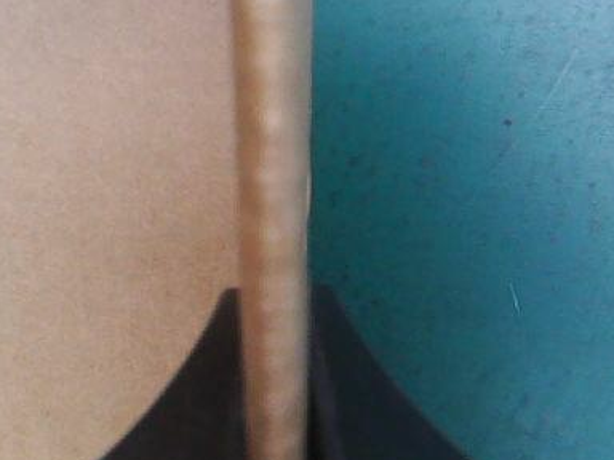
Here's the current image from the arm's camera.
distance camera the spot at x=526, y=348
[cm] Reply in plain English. Close to 25.7 centimeters.
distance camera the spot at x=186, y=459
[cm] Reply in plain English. Close to 7.7 centimeters.
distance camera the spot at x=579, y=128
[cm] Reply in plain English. Close to 24.8 centimeters.
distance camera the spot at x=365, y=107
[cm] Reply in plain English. Close to 26.9 centimeters.
